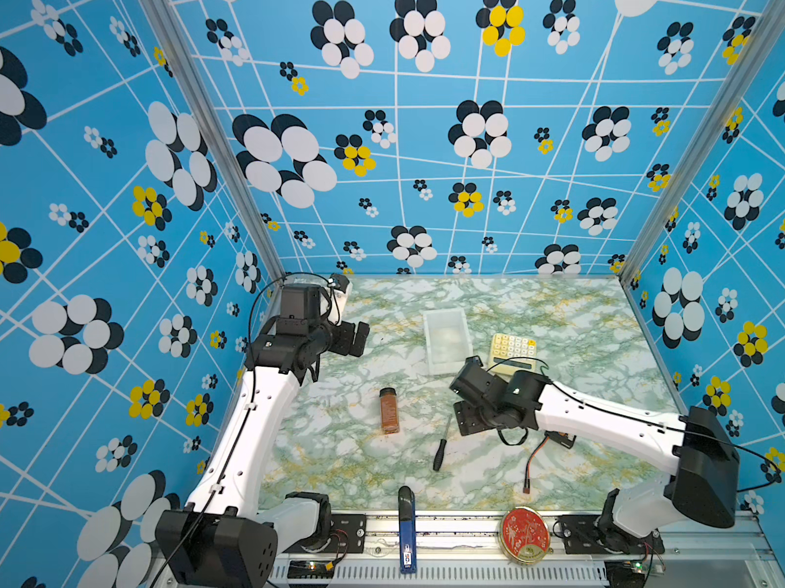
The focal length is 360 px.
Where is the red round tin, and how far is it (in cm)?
(525, 533), 71.8 cm
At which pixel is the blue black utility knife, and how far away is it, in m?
(406, 498), 0.759 m
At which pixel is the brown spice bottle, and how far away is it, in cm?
(389, 400), 91.0 cm
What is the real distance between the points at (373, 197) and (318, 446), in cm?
68.5
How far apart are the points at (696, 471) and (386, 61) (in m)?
0.906
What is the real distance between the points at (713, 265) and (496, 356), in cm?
57.1
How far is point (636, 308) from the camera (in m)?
1.192
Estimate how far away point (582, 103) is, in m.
0.848
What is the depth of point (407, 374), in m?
0.989
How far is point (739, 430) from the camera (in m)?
0.810
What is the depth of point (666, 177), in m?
0.980
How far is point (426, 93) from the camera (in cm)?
83.3
